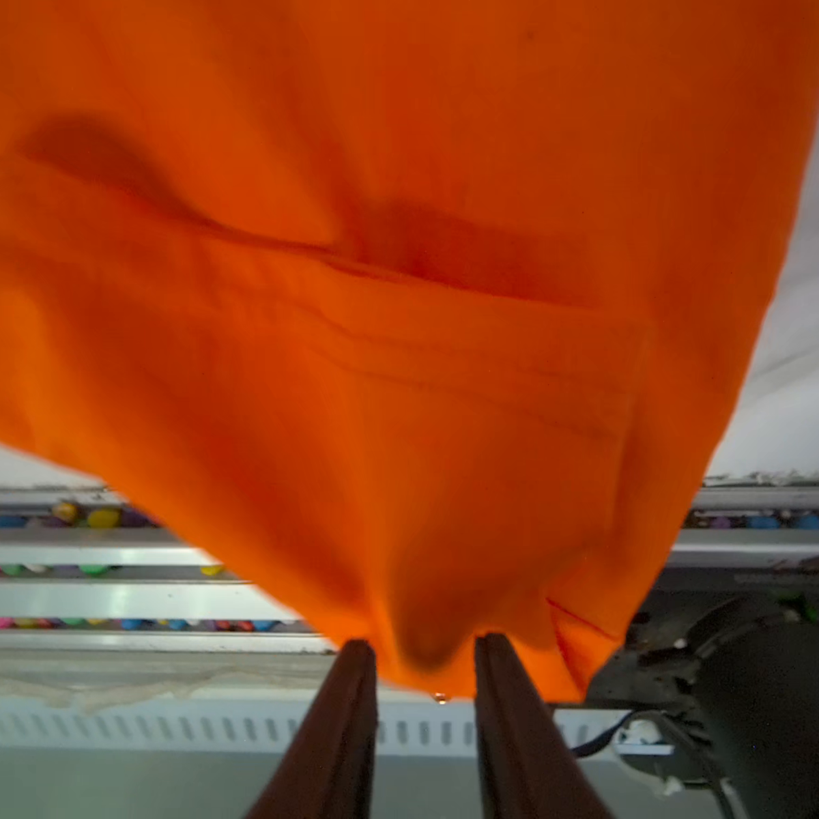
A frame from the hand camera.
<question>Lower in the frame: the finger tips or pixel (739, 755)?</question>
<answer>pixel (739, 755)</answer>
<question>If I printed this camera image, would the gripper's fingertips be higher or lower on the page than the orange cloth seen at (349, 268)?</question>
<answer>lower</answer>
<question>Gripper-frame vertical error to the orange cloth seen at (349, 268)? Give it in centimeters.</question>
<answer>up by 6.4 centimeters</answer>
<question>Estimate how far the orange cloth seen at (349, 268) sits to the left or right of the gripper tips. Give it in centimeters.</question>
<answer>left by 1.9 centimeters</answer>
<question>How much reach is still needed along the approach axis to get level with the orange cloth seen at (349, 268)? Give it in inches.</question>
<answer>~2.1 inches</answer>
